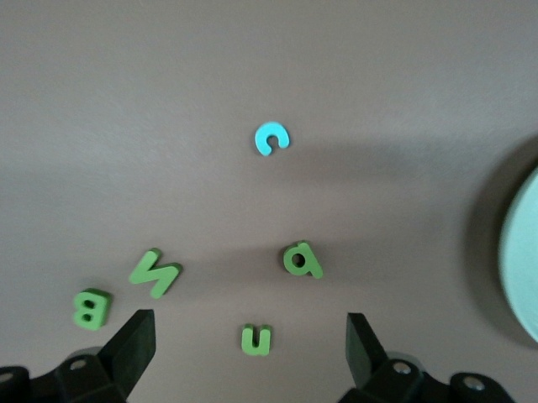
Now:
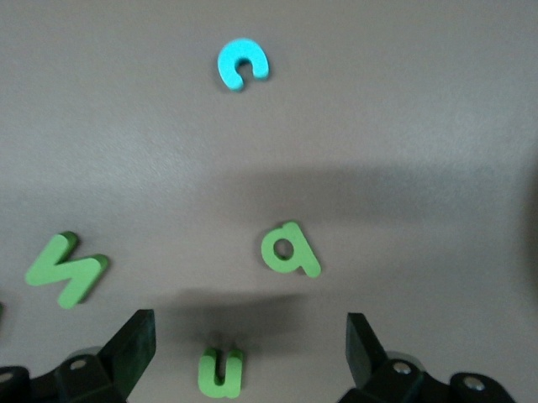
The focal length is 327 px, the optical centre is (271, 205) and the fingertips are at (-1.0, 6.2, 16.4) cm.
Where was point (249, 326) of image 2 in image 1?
[275, 309]
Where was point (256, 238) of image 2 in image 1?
[280, 252]
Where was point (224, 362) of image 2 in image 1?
[258, 332]
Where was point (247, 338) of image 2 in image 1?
[274, 318]
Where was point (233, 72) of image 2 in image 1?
[265, 144]
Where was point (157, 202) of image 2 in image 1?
[213, 228]
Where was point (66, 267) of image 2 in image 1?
[155, 272]
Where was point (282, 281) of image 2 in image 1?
[297, 280]
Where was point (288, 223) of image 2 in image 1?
[301, 243]
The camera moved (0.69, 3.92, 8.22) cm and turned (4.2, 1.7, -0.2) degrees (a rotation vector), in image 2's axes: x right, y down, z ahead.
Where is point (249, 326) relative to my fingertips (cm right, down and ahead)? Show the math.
Same point in image 1: (275, 309)
Lens distortion: small
Corrected for the turn = (275, 309) rotated by (-4.2, -1.7, 0.2) degrees = (265, 336)
Disparity in x = 265 - 249 = 16 px
Pixels from centre = 265 - 271 = -6 px
Depth = (focal length * move right - pixels from centre * move ahead) / disparity = (327 * 0.69 - (-6) * 8.22) / 16 = (225.63 - (-49.32)) / 16 = 274.95 / 16 = 17.2 cm
Right of the camera = (x - centre x) * depth / focal length = (249 - 271) * 17.2 / 327 = -1.2 cm
Down from the camera = (y - centre y) * depth / focal length = (326 - 205) * 17.2 / 327 = 6.4 cm
Offset = (right, down, depth) - fingertips = (-1.2, 6.4, 17.2) - (-1.0, 6.2, 16.4) = (-0.2, 0.2, 0.8) cm
Between the fingers? maybe
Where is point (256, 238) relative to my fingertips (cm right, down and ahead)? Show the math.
Same point in image 1: (280, 252)
Lens distortion: small
Corrected for the turn = (280, 252) rotated by (-4.2, -1.7, 0.2) degrees = (270, 277)
Disparity in y = 277 - 238 = 39 px
Pixels from centre = 277 - 205 = 72 px
Depth = (focal length * move down - pixels from centre * move ahead) / disparity = (327 * 3.92 - 72 * 8.22) / 39 = (1281.84 - 591.84) / 39 = 690 / 39 = 17.7 cm
Right of the camera = (x - centre x) * depth / focal length = (256 - 271) * 17.7 / 327 = -0.8 cm
Down from the camera = (y - centre y) * depth / focal length = (238 - 205) * 17.7 / 327 = 1.8 cm
Offset = (right, down, depth) - fingertips = (-0.8, 1.8, 17.7) - (-1.0, 6.2, 16.4) = (0.2, -4.4, 1.3) cm
Between the fingers? no
